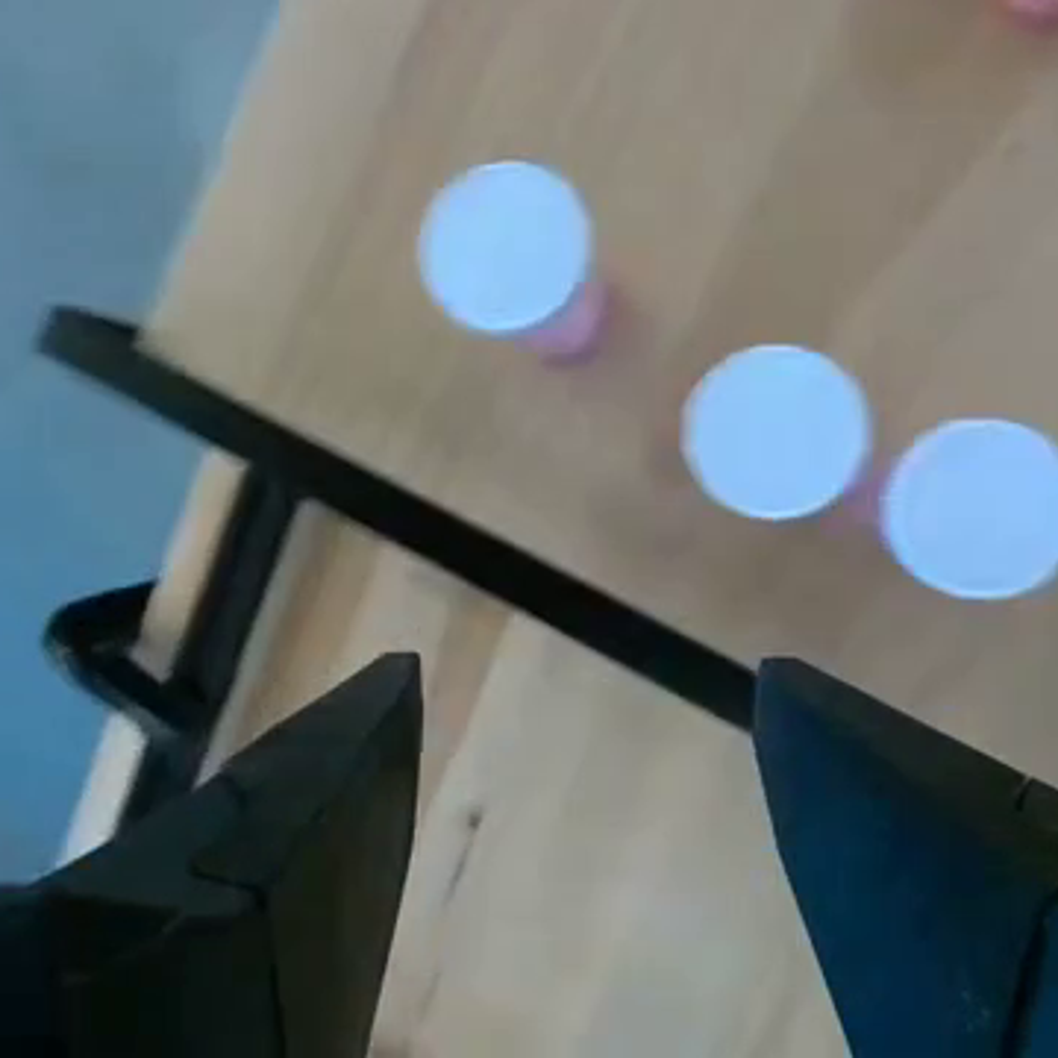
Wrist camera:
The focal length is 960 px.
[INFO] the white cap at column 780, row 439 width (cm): 3
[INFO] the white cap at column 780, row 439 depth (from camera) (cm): 14
